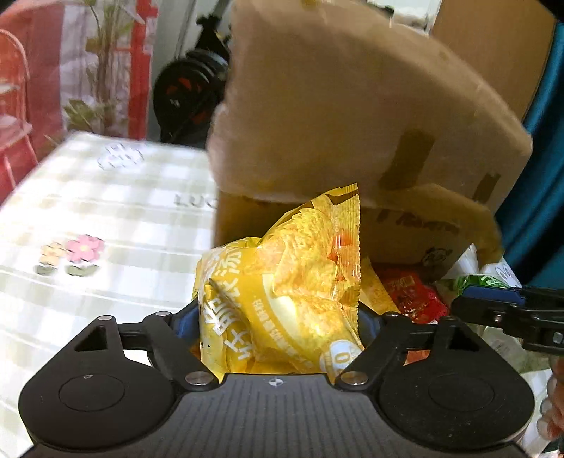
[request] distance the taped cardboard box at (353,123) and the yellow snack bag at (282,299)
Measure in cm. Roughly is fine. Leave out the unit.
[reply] 11
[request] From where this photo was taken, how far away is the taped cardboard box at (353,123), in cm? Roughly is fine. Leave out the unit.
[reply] 14
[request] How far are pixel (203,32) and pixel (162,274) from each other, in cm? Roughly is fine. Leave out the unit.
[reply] 116
